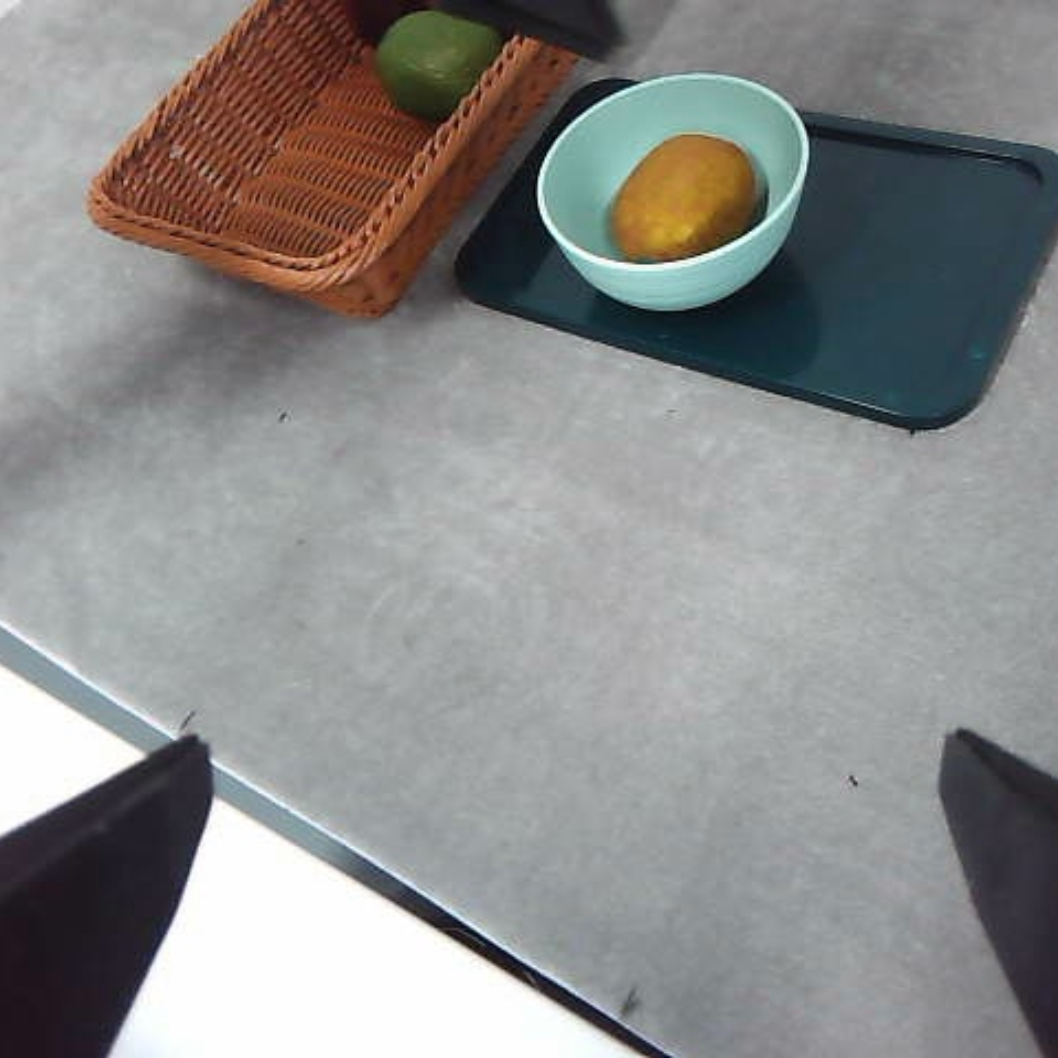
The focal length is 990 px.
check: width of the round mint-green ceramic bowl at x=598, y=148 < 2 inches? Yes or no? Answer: No
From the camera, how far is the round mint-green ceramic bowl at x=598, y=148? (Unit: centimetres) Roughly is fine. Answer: 47 centimetres
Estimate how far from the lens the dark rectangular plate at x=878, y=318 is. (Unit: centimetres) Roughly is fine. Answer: 44 centimetres
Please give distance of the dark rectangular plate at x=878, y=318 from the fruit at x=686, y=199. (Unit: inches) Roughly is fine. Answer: 4 inches
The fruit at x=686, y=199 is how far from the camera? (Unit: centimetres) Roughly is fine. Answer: 44 centimetres
